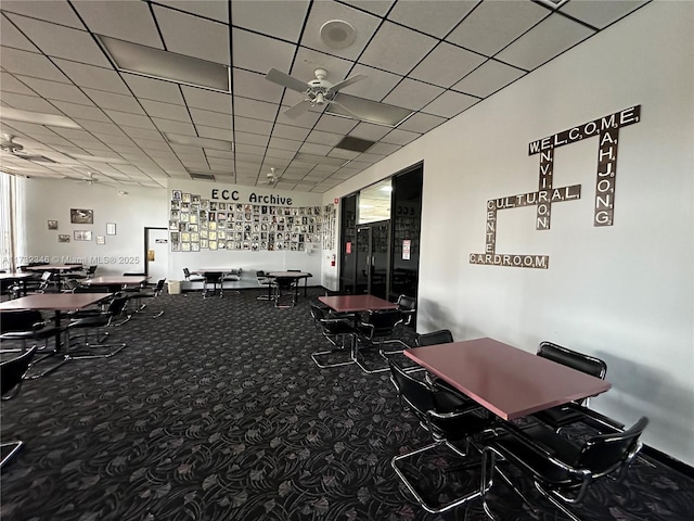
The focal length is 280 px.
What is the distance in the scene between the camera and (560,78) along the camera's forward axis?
9.53ft

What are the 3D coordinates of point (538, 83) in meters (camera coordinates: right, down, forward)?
(2.11, -1.96, 3.11)

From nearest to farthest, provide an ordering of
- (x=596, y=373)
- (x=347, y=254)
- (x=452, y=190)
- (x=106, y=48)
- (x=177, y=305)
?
(x=596, y=373) → (x=106, y=48) → (x=452, y=190) → (x=177, y=305) → (x=347, y=254)

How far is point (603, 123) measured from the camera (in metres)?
2.54

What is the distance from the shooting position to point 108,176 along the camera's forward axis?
8797 millimetres

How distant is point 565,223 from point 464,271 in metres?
1.46

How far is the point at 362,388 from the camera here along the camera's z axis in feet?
10.7

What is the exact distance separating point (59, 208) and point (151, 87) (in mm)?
9270

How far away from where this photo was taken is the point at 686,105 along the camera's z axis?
2080 mm

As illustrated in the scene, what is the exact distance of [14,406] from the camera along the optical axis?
106 inches

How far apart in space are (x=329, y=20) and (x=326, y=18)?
0.08ft

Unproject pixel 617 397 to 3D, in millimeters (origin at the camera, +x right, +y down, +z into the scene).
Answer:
(2338, 1186, 2436)

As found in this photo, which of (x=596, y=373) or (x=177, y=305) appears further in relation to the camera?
(x=177, y=305)

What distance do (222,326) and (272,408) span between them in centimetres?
314

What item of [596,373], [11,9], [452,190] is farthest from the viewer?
[452,190]

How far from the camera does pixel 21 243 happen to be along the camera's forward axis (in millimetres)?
9055

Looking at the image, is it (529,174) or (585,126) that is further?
(529,174)

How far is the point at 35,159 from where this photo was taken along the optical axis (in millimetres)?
6867

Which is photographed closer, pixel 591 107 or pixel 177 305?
pixel 591 107

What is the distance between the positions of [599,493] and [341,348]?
308 centimetres

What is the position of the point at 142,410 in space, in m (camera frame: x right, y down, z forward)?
(-1.95, 1.43, 2.69)

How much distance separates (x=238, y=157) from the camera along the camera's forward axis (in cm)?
657

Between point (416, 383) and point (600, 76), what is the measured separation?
3.20 meters
